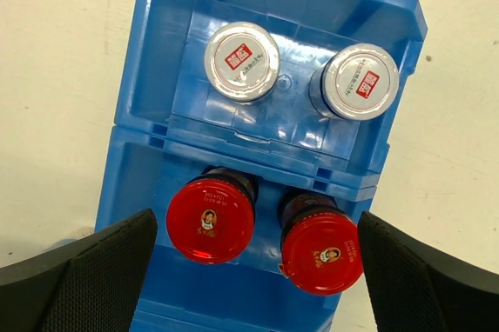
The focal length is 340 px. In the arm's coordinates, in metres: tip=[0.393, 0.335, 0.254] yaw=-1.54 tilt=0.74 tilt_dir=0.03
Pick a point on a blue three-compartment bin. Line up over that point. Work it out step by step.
Blue three-compartment bin: pixel (232, 322)
Spot straight below the gripper: (263, 177)
Offset right in the picture ≈ -0.027 m
Offset up in the picture ≈ -0.131 m
Picture right, in the arm's axes = (cos(yaw), sin(yaw)) = (cos(-1.54), sin(-1.54)) = (0.031, -1.000)
Picture up, in the arm's axes = (-sin(yaw), cos(yaw)) = (1.000, 0.031)
Move = offset right × picture right + offset up × picture up = -0.027 × (0.031, -1.000) + (-0.131) × (1.000, 0.031) = (-0.132, 0.023) m
Target = tip + move = (0.393, 0.335) + (-0.132, 0.023) = (0.261, 0.358) m
Length of the move = √((-0.132)² + 0.023²) = 0.134 m
Already lined up (within 0.02 m)? 0.134 ≥ 0.02, so no
